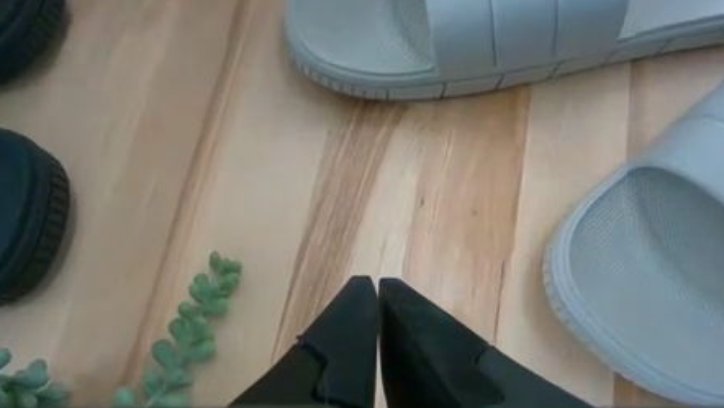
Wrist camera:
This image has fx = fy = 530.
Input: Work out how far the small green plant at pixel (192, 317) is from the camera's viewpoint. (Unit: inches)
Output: 8.6 in
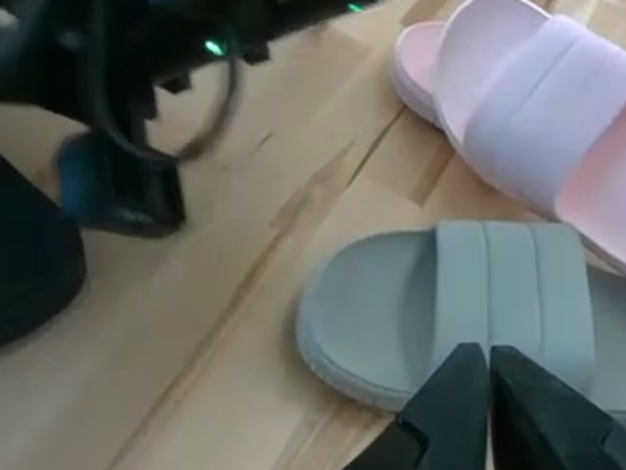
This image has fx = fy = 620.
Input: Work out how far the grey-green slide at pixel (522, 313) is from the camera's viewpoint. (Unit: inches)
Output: 10.8 in
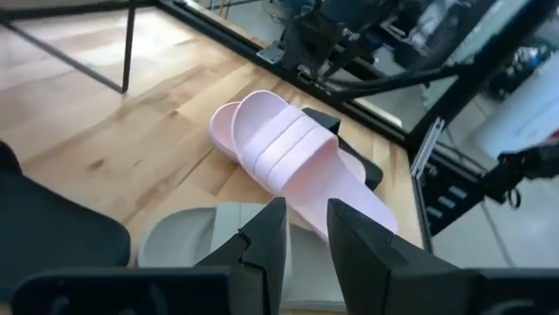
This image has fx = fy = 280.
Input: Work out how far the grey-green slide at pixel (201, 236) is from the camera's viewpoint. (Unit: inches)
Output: 11.1 in
